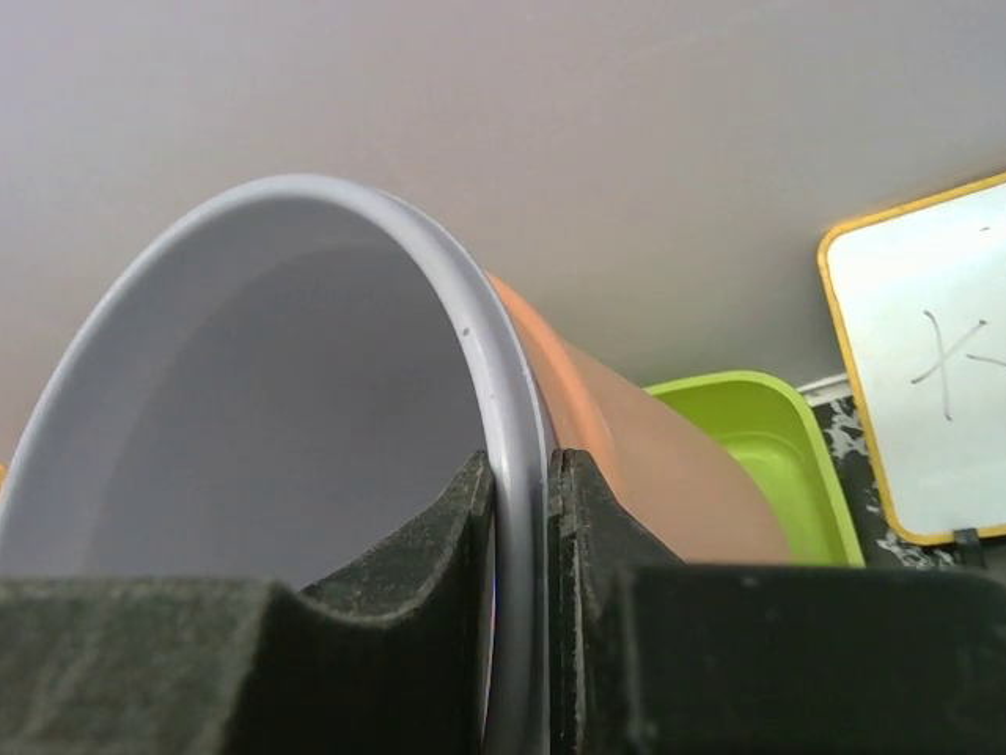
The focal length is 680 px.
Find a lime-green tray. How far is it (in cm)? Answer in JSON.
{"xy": [742, 405], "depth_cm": 51.9}
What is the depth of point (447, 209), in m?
0.419
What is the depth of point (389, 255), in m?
0.212
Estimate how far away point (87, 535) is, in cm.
24.1
